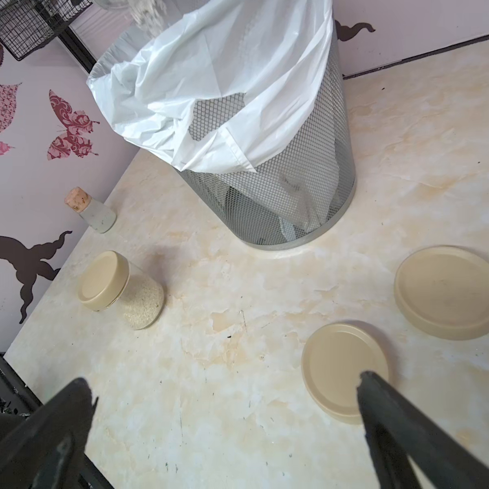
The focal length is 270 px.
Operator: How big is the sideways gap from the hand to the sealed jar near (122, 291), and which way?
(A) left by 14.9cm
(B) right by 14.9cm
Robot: (A)
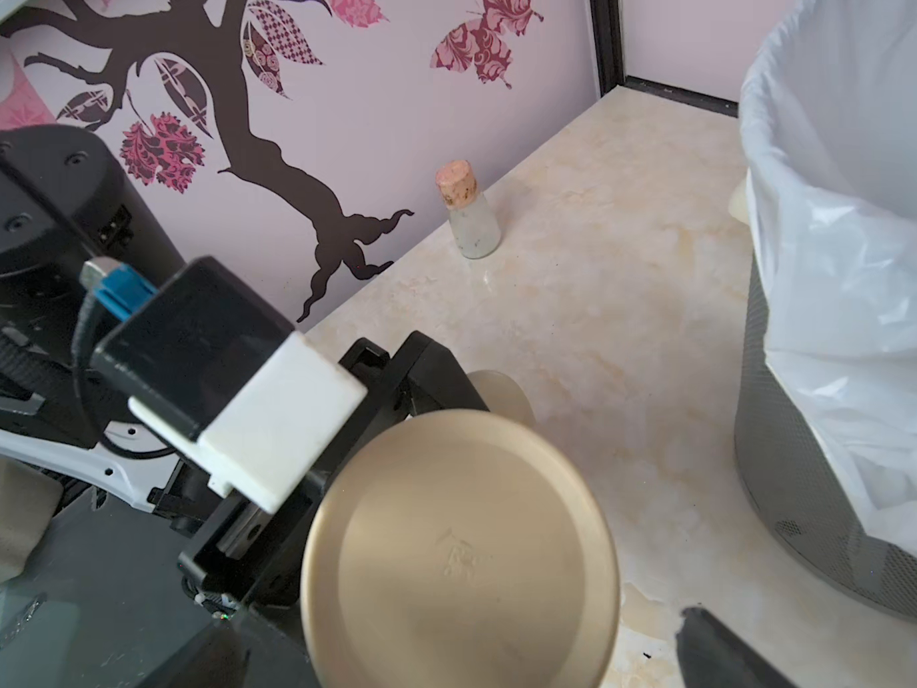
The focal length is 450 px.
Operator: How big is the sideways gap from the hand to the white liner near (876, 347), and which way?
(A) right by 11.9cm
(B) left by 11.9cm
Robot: (A)
